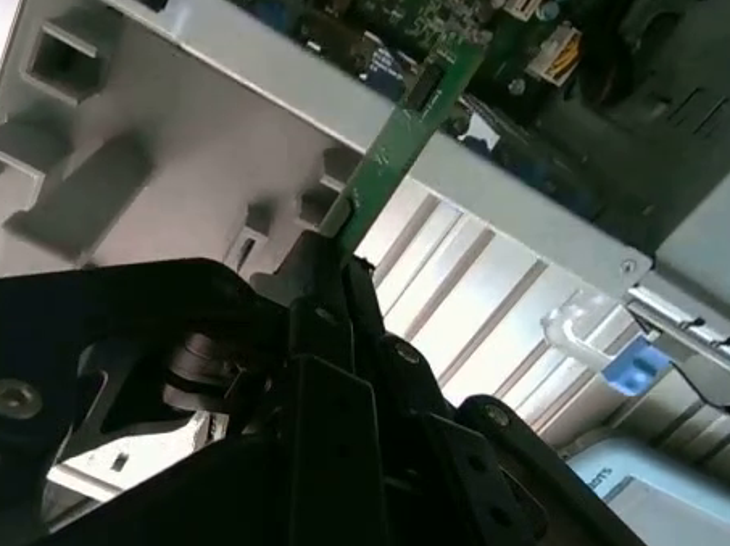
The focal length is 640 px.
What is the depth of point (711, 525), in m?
0.452
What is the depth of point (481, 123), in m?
0.227
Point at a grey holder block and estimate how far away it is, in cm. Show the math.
Location: (71, 49)
Endpoints: (37, 34), (109, 67)
Size in pixels = sqrt((109 - 37)**2 + (67 - 34)**2) = 79 px
Real size ~ 4.0 cm
Depth = focal length * real size / size in pixels = 640 * 4.0 / 79 = 32.4 cm
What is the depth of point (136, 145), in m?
0.352
